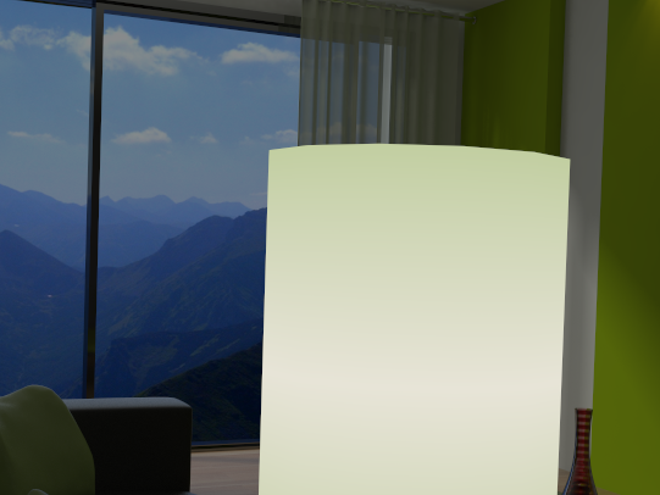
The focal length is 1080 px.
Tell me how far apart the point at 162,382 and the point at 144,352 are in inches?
15.2

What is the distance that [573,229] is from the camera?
580cm

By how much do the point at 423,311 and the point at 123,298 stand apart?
37.4 ft

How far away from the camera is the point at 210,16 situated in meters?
6.07

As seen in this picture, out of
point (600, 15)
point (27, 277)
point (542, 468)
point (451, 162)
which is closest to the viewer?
point (451, 162)

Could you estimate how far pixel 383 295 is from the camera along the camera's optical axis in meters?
0.88

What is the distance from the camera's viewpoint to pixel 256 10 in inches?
242

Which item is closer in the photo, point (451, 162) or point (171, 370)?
point (451, 162)

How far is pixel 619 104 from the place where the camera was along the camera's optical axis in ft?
17.5

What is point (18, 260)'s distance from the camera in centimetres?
1166

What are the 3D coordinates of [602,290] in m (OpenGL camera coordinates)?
(1.37, -0.22, -5.41)

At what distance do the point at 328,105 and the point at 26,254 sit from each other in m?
6.43

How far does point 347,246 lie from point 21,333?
1132 cm

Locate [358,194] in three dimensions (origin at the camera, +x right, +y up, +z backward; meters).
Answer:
(0.02, 0.04, -0.89)

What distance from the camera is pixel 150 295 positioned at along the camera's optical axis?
476 inches

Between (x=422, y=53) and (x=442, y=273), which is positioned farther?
(x=422, y=53)

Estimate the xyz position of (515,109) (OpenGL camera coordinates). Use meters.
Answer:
(1.06, 0.79, -6.17)

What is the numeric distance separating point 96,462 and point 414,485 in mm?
2759

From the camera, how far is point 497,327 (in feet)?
2.91

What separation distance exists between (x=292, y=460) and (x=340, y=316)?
134 mm

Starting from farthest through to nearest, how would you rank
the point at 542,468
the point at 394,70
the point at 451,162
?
the point at 394,70, the point at 542,468, the point at 451,162

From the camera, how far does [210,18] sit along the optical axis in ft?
19.9
